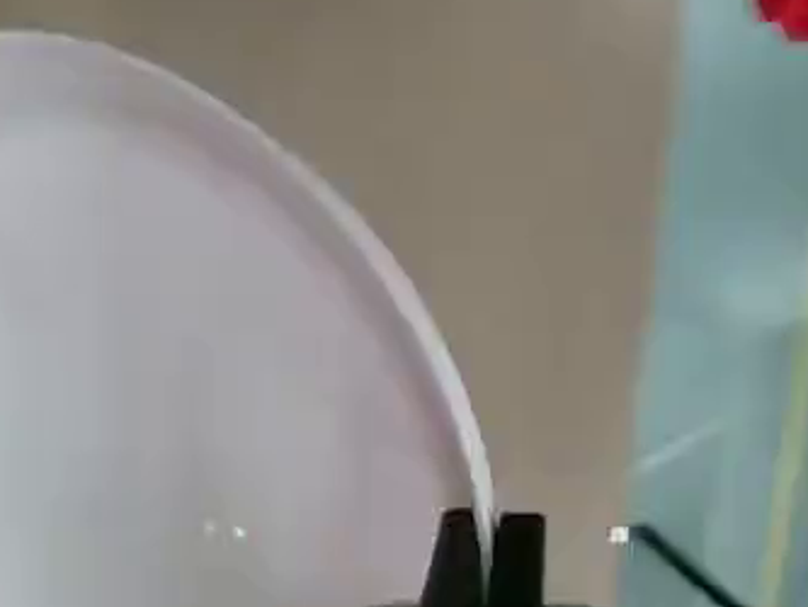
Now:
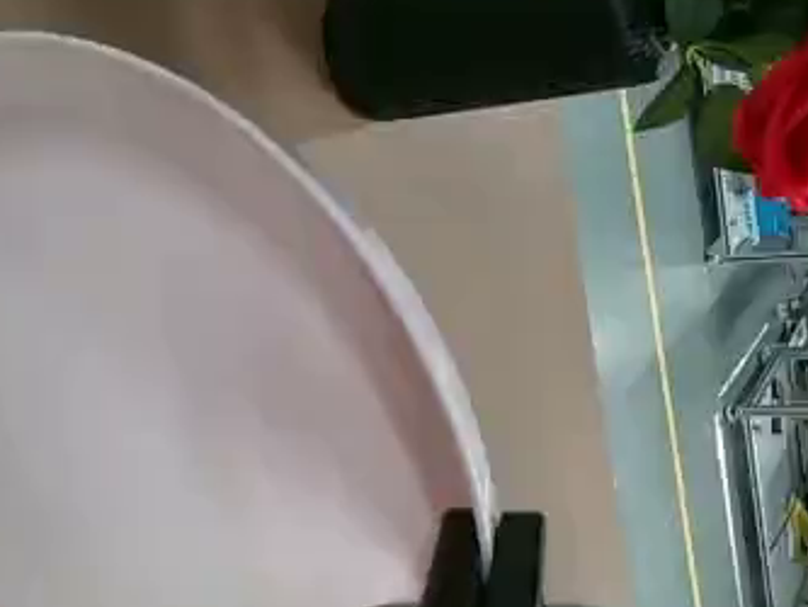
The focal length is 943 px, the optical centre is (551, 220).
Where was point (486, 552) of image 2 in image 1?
on the gripper
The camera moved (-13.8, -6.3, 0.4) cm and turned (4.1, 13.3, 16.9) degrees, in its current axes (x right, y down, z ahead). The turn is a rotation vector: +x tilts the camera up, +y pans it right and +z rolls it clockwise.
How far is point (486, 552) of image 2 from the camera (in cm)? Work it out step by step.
In image 1: it moves with the camera, so can't triangulate
Estimated depth ~ 13.5 cm
